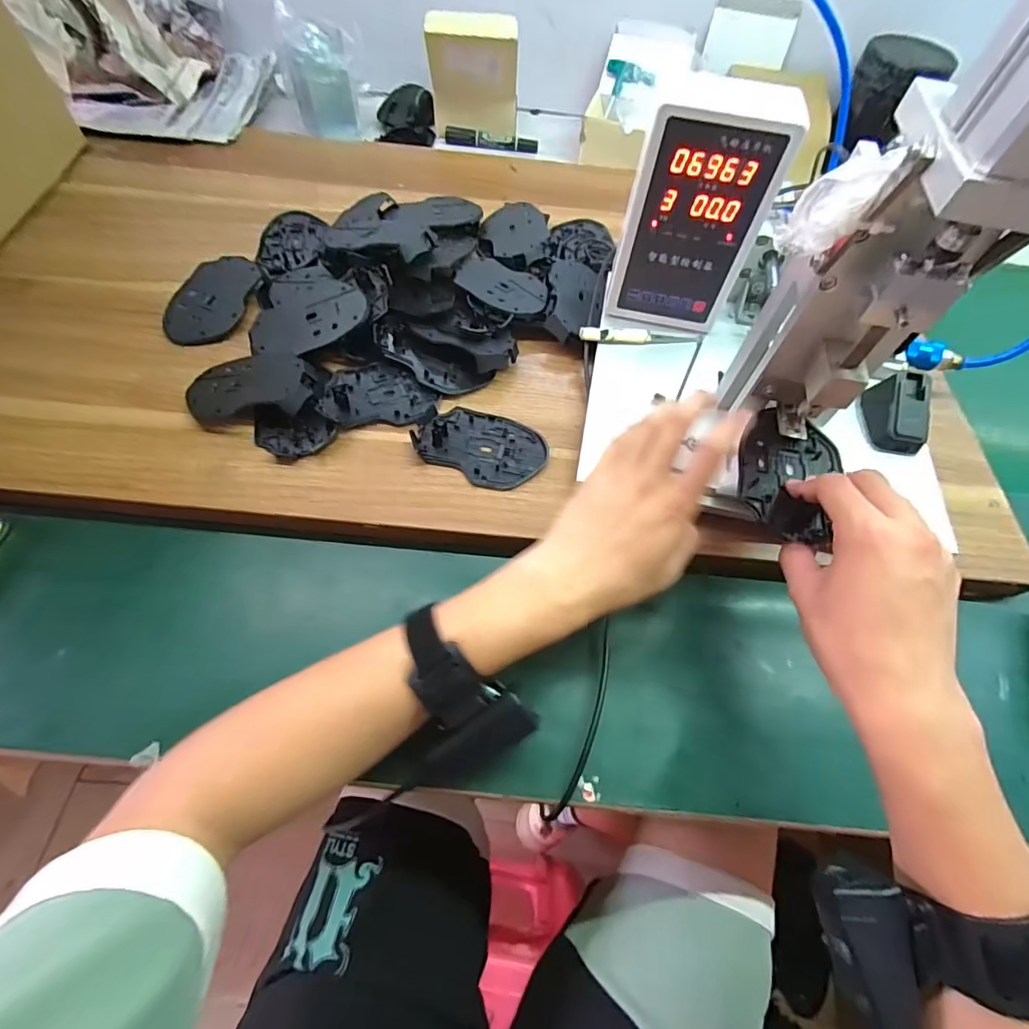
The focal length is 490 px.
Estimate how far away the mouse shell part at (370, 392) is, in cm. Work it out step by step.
Edges: (317, 403), (437, 396)
Real size ≈ 10.9 cm
Apparent size = sqrt((437 - 317)^2 + (403 - 396)^2) = 120 px
Distance = focal length * real size / apparent size = 490 * 10.9 / 120 = 44.5 cm
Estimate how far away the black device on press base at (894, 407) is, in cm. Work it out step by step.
Edges: (902, 370), (902, 455)
Real size ≈ 7.4 cm
Apparent size = 455 - 370 = 85 px
Distance = focal length * real size / apparent size = 490 * 7.4 / 85 = 42.7 cm
